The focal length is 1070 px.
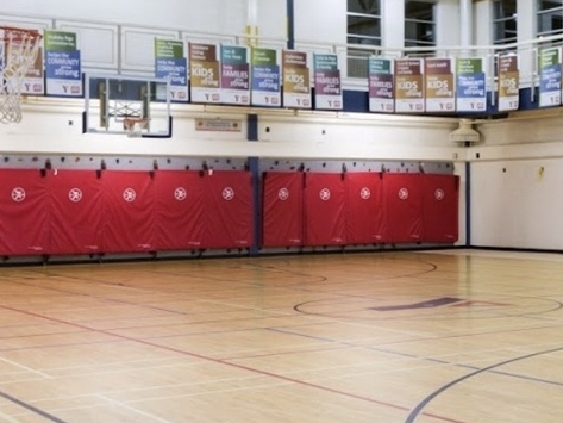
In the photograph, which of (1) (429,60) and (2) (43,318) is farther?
(1) (429,60)

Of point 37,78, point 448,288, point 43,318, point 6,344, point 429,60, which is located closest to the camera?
point 6,344

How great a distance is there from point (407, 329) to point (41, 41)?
13.3 m

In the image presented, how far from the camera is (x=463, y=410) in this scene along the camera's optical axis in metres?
7.52

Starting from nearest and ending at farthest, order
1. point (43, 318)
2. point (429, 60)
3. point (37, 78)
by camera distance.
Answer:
point (43, 318), point (37, 78), point (429, 60)

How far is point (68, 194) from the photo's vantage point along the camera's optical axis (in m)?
25.2

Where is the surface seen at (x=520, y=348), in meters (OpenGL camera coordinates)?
(2.40, -1.37, -10.53)

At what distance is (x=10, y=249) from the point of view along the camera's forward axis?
80.7 feet

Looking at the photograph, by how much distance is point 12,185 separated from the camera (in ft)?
80.5

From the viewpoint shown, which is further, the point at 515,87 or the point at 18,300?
the point at 515,87

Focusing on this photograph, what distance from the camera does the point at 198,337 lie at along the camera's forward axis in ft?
39.5

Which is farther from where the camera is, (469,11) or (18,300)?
(469,11)

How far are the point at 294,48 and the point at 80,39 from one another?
5522 millimetres

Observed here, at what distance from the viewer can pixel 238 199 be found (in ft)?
90.0

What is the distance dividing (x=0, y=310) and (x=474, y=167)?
60.4 ft

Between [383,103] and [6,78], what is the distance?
9758mm

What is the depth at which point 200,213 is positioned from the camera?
26912 millimetres

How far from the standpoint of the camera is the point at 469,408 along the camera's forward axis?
24.9ft

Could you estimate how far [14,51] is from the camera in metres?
21.5

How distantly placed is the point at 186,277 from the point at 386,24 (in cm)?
1240

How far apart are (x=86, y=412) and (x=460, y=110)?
2063 centimetres

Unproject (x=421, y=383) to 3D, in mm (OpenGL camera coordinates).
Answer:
(1149, -1403, -8654)

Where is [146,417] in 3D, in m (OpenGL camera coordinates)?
(-0.94, -1.45, -7.60)
